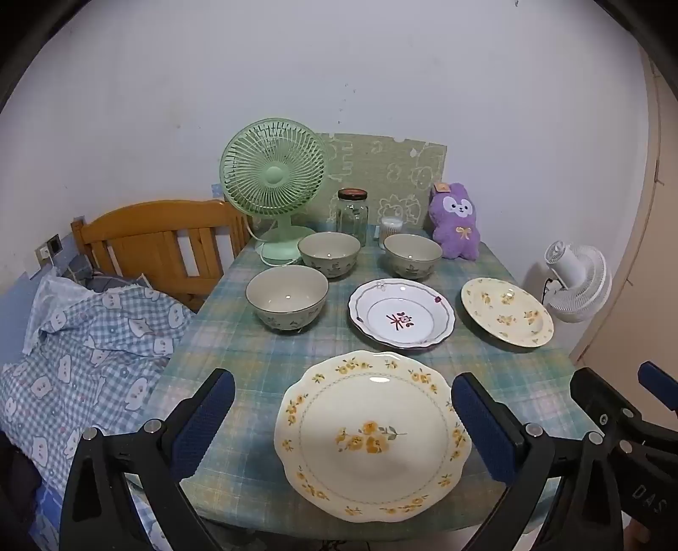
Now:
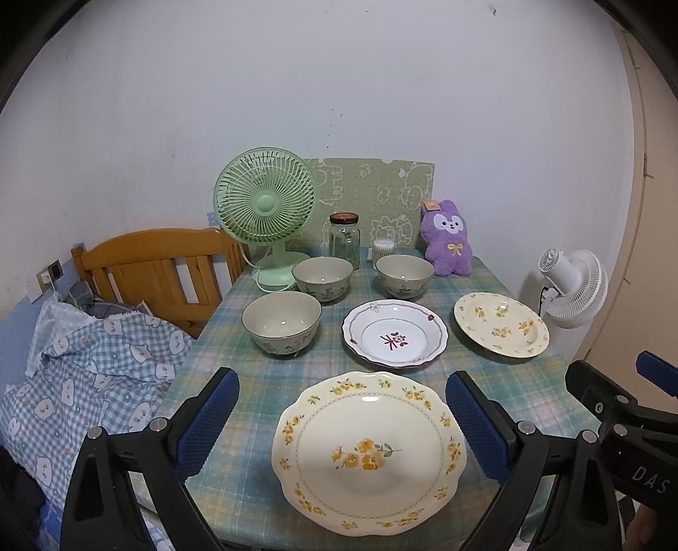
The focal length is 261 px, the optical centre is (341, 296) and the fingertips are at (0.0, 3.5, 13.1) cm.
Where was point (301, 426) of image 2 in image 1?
[305, 406]
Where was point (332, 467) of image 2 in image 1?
[335, 449]
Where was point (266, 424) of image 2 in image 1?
[269, 403]
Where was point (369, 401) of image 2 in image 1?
[374, 381]
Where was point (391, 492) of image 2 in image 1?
[395, 477]
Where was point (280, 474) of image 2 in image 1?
[283, 455]
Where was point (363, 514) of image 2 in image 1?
[367, 499]
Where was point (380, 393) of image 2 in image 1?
[386, 374]
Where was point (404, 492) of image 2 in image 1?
[408, 477]
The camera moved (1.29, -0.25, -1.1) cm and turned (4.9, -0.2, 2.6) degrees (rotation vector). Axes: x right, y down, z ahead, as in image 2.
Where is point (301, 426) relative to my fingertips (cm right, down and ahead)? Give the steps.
Match in image 1: (305, 406)
Lens distortion: too large to triangulate
Estimated depth ~ 28.1 cm
Right of the camera ~ -4.8 cm
Down from the camera ~ 15.5 cm
From the fingertips = (right, down, depth) - fingertips = (-4.8, 15.5, 28.1) - (0.0, 3.5, 13.1) = (-4.8, 12.0, 15.0) cm
Is that point where the fingertips would close? no
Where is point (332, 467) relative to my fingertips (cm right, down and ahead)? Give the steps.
Match in image 1: (335, 449)
Lens distortion: too large to triangulate
Estimated depth ~ 24.7 cm
Right of the camera ~ -1.1 cm
Down from the camera ~ 19.2 cm
From the fingertips = (right, down, depth) - fingertips = (-1.1, 19.2, 24.7) - (0.0, 3.5, 13.1) = (-1.1, 15.7, 11.6) cm
Is that point where the fingertips would close? no
